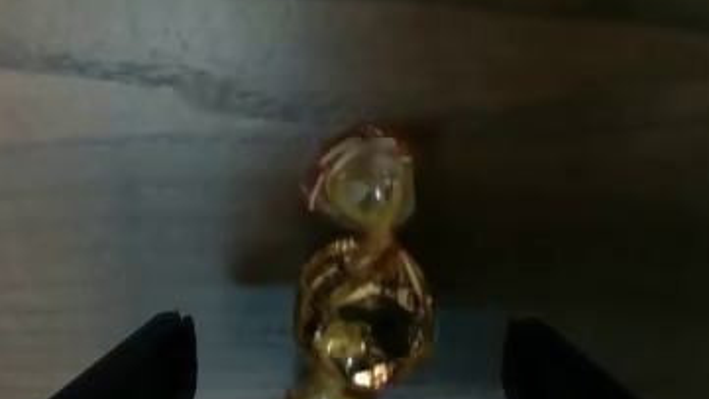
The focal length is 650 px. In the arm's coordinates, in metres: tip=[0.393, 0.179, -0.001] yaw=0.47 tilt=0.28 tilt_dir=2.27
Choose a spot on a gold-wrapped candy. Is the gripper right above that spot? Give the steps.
Gold-wrapped candy: pixel (362, 291)
Where the gripper would land: (359, 317)
Gap right in the picture ≈ 0.001 m
Gap up in the picture ≈ 0.006 m
Picture right, in the arm's axes = (cos(yaw), sin(yaw)) = (cos(0.47), sin(0.47)) = (0.892, 0.453)
Picture up, in the arm's axes = (-sin(yaw), cos(yaw)) = (-0.453, 0.892)
Move = gap right × picture right + gap up × picture up = 0.001 × (0.892, 0.453) + 0.006 × (-0.453, 0.892) = (-0.002, 0.006) m
Target = tip + move = (0.393, 0.179) + (-0.002, 0.006) = (0.391, 0.185) m
Length of the move = √((-0.002)² + 0.006²) = 0.006 m
Lined up (within 0.02 m)? 0.006 < 0.02, so yes
